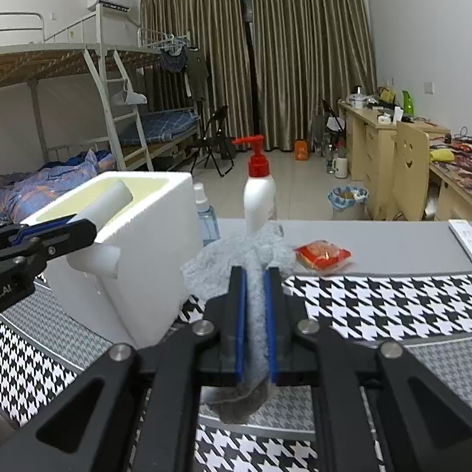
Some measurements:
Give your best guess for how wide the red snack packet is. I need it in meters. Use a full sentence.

From the image, the width of the red snack packet is estimated at 0.067 m.

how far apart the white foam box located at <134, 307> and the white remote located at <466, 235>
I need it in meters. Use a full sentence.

The direct distance between the white foam box located at <134, 307> and the white remote located at <466, 235> works out to 0.544 m.

